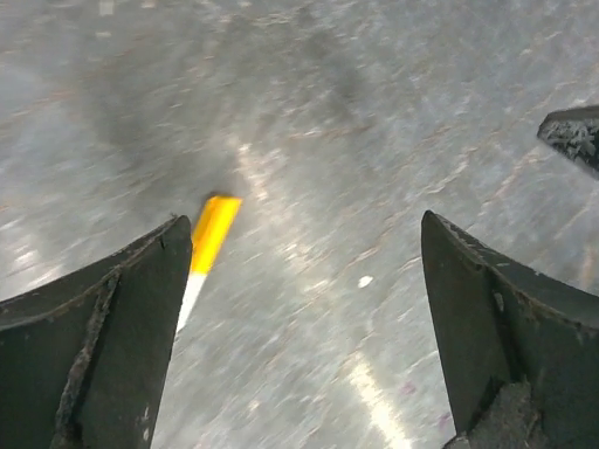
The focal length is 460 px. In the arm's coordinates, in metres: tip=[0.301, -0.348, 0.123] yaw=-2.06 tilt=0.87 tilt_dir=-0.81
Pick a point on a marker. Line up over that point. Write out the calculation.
Marker: pixel (219, 209)
Spot straight below the gripper: (235, 194)
Gap right in the image ~ -0.010 m
Gap up in the image ~ -0.007 m
Image right, in the arm's axes = (cos(yaw), sin(yaw)) = (cos(-2.06), sin(-2.06)) = (-0.470, -0.883)
Image up, in the arm's axes = (-sin(yaw), cos(yaw)) = (0.883, -0.470)
Move = gap right * image right + gap up * image up = -0.010 * (-0.470, -0.883) + (-0.007) * (0.883, -0.470) = (-0.001, 0.012) m
Target = tip + move = (0.301, -0.348) + (-0.001, 0.012) = (0.300, -0.336) m
Length of the move = sqrt((-0.001)**2 + 0.012**2) = 0.012 m
Already lined up (within 0.02 m)? 0.012 < 0.02, so yes
